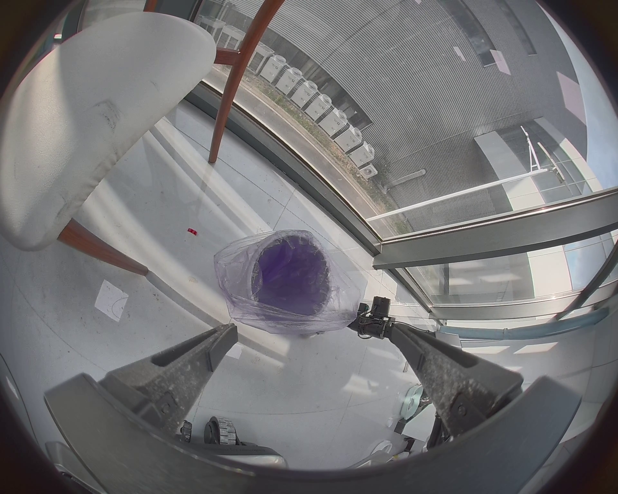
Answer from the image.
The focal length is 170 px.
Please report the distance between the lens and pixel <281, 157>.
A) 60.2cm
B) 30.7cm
A) 60.2cm
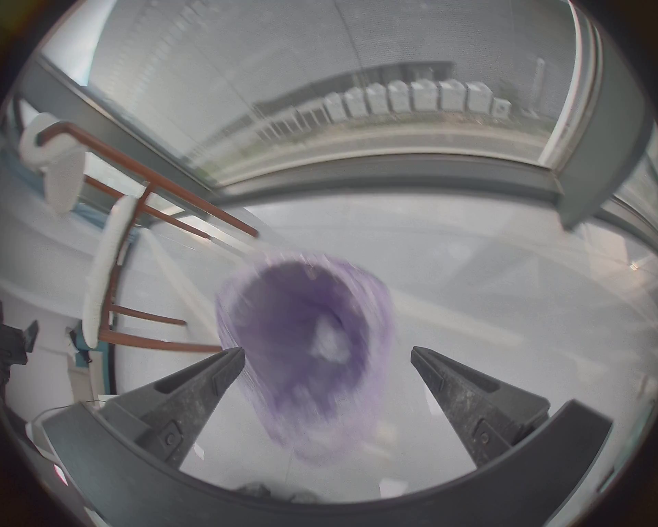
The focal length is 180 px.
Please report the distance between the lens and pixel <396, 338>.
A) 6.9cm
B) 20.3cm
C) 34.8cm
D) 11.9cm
C) 34.8cm
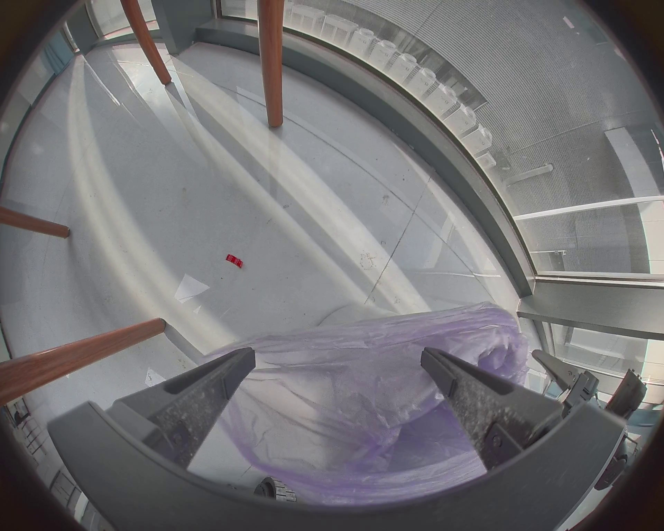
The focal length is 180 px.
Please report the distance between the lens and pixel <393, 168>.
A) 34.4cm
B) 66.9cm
A) 34.4cm
